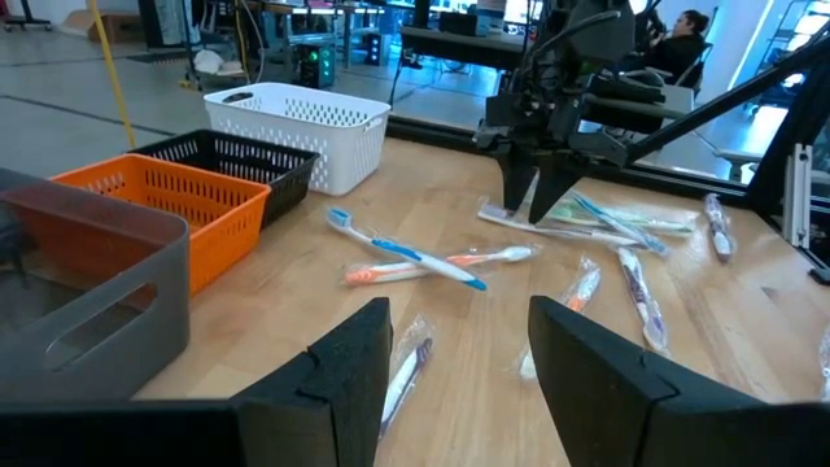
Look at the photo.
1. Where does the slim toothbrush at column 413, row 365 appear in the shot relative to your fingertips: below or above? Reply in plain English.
The slim toothbrush at column 413, row 365 appears below the fingertips in the shot.
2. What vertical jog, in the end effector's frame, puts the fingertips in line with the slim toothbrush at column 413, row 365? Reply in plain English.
The up/down offset of the slim toothbrush at column 413, row 365 from the tool axis, in the gripper frame, is 11.8 centimetres down.
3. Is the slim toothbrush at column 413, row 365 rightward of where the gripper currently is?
Nope.
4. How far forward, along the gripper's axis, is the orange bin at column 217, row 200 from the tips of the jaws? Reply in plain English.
Depth-wise, along the approach, the orange bin lies in front of the fingers by 26.5 centimetres.
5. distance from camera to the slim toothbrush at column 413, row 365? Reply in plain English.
The distance between the lens and the slim toothbrush at column 413, row 365 is 27.6 centimetres.
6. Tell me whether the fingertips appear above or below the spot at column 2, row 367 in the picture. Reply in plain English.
The fingertips appear above the spot at column 2, row 367 in the picture.
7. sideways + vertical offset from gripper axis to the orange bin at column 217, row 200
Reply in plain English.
The sideways and vertical offset from the gripper's axis to the orange bin at column 217, row 200 is 19.1 centimetres left and 4.1 centimetres down.
